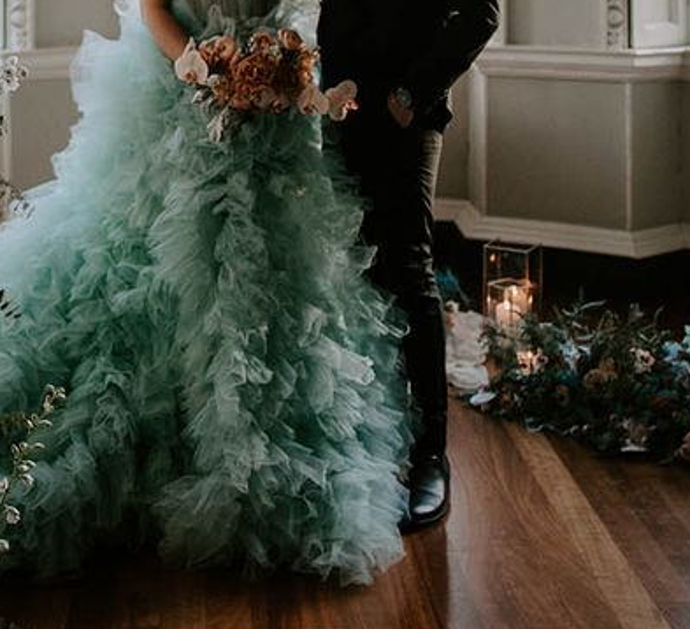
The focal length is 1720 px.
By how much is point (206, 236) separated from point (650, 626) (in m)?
1.13

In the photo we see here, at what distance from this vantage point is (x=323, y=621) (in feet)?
10.4

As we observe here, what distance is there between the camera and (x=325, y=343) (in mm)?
3485

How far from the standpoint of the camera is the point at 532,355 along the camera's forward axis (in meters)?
4.70

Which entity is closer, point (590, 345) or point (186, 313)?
point (186, 313)

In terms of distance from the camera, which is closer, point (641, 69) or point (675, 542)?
point (675, 542)

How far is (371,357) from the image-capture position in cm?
367

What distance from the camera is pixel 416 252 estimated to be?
3808 millimetres

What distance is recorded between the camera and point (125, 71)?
3.65 metres

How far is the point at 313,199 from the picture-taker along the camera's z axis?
11.6 feet

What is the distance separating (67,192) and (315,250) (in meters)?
0.59

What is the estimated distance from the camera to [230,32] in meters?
3.56

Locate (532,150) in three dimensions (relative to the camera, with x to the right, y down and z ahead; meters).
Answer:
(0.64, -0.56, 5.91)

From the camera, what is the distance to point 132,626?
312 cm

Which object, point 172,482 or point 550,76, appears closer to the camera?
point 172,482

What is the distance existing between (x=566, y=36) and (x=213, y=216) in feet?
8.56

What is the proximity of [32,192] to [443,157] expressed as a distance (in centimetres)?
268

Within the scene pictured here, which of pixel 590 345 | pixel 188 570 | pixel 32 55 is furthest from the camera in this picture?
pixel 32 55

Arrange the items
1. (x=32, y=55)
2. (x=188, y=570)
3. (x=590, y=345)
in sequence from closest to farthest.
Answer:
1. (x=188, y=570)
2. (x=590, y=345)
3. (x=32, y=55)

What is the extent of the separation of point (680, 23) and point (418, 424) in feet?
8.23

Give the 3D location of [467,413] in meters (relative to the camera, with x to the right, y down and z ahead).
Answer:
(0.33, 0.26, 4.63)

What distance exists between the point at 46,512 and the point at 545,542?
1042 millimetres

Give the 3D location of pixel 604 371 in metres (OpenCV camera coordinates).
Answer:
(0.66, 0.14, 4.45)
